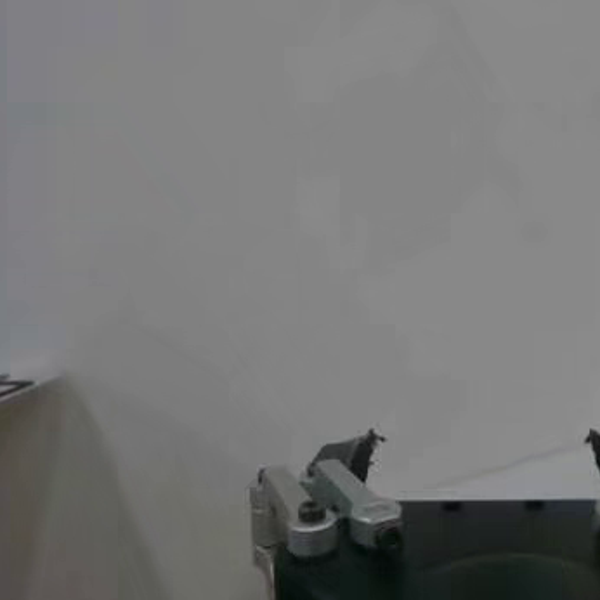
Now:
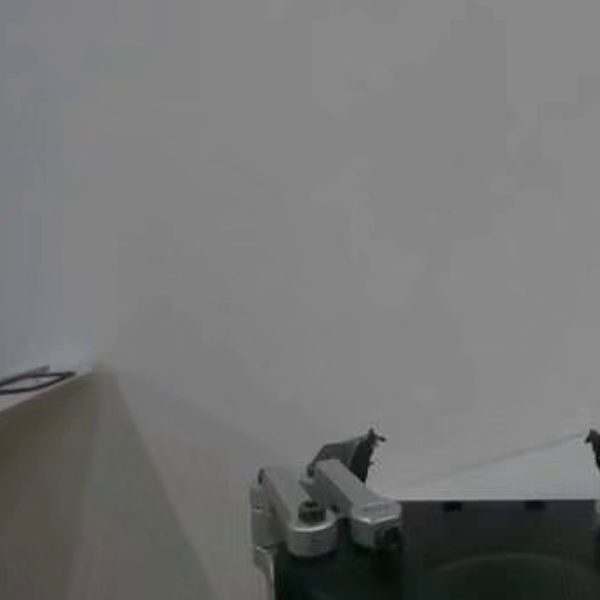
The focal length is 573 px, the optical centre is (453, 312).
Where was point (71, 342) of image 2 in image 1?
[32, 349]
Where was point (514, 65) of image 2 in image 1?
[490, 82]
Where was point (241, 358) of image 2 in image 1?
[208, 369]
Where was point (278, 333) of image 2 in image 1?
[246, 345]
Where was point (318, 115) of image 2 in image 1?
[292, 125]
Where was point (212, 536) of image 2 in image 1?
[173, 551]
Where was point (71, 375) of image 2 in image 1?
[30, 384]
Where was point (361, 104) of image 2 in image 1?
[336, 116]
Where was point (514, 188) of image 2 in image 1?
[488, 204]
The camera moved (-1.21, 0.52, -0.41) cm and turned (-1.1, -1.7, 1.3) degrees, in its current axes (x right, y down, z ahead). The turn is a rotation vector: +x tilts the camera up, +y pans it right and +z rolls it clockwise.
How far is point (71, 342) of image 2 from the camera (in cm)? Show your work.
Match in image 1: (32, 349)
Lens distortion: too large to triangulate
Estimated depth ≈ 63.8 cm
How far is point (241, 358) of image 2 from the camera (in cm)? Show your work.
Match in image 1: (208, 369)
Lens distortion: small
Without the rotation = (208, 369) rotated by (1.1, 1.7, -1.3) degrees = (229, 363)
Shift in x = 229 - 241 = -12 px
Pixels from centre = 229 - 453 = -224 px
Depth = (focal length · move right - pixels from centre · move ahead) / shift = (573 · (-1.21) - (-224) · (-0.41)) / (-12) = (-693.33 - 91.84) / (-12) = -785.17 / (-12) = 65.4 cm
